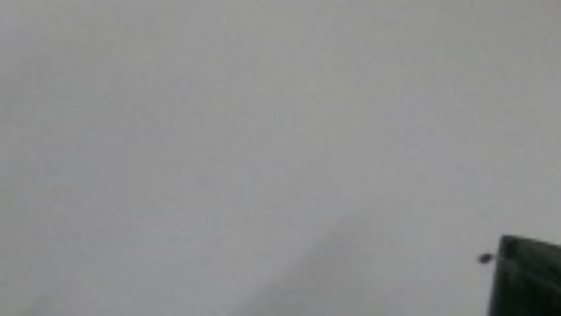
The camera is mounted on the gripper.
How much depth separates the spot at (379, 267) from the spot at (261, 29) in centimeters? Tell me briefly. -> It's 2.8 cm farther away.
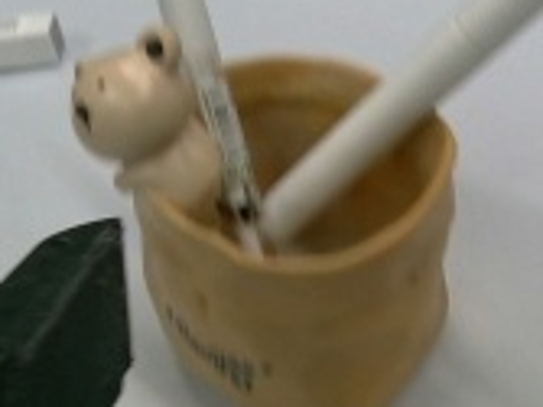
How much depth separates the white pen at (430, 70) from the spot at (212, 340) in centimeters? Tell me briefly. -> It's 2.2 cm farther away.
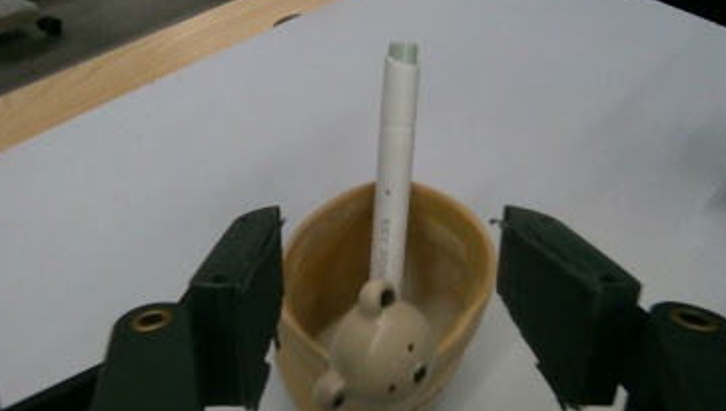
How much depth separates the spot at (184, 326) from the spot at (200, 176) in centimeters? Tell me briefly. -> It's 20.0 cm farther away.
